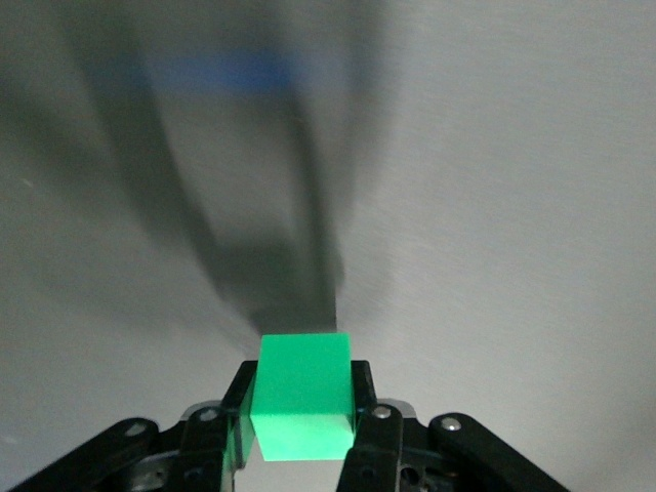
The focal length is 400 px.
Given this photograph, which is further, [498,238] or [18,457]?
[18,457]

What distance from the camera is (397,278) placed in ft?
0.524

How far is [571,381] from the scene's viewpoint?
0.218 metres

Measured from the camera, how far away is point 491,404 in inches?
8.98

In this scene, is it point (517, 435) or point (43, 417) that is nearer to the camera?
point (43, 417)

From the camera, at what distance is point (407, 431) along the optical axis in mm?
116

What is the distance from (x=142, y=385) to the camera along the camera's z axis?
0.645 ft

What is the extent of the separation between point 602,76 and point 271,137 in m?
0.098

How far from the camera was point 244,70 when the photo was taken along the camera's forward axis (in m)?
0.107

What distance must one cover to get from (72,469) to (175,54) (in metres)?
0.107

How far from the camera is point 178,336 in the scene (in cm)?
17.4

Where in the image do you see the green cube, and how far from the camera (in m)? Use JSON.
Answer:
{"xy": [301, 399], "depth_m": 0.135}

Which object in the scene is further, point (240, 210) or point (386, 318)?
point (386, 318)

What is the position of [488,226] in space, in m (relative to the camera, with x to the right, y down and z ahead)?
(0.058, -0.009, 0.145)

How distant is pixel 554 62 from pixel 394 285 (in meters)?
0.092

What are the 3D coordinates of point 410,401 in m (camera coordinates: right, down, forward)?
(0.044, 0.084, 0.221)

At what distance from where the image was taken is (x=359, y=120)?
0.117 m

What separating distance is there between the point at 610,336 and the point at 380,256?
13.1 centimetres
